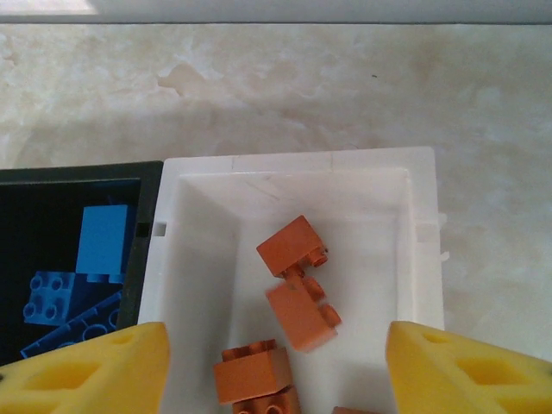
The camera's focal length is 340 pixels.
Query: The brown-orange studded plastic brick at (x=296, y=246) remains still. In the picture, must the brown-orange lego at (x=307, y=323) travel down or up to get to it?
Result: up
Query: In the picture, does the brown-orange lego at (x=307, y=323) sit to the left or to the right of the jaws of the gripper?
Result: right
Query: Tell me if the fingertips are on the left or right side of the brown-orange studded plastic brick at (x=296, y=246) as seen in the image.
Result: left
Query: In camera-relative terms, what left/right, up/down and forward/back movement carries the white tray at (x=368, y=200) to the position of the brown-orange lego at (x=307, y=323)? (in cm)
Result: 3.0 to the left, 6.0 down and 0.0 forward
